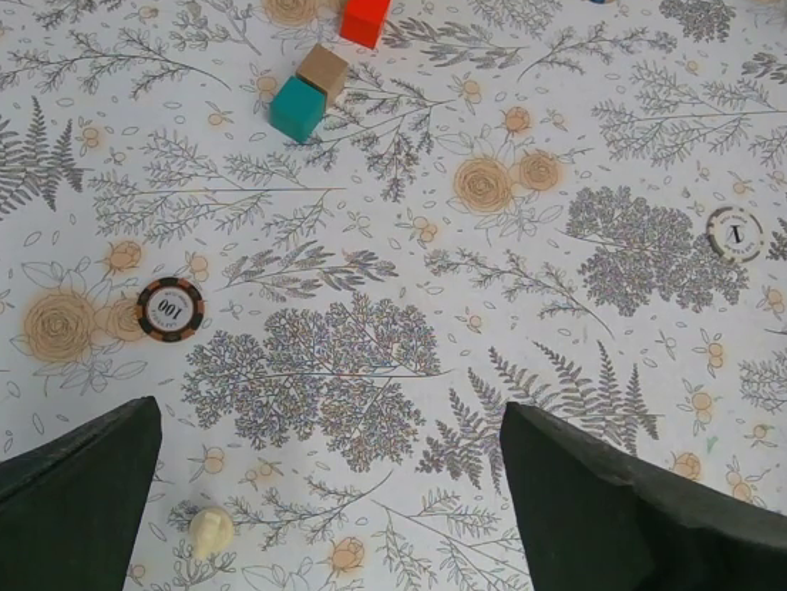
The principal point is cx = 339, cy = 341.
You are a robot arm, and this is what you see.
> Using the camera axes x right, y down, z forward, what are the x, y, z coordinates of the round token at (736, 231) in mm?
(271, -75, 413)
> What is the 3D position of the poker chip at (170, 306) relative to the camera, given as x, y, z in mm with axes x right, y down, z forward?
(-101, -21, 365)
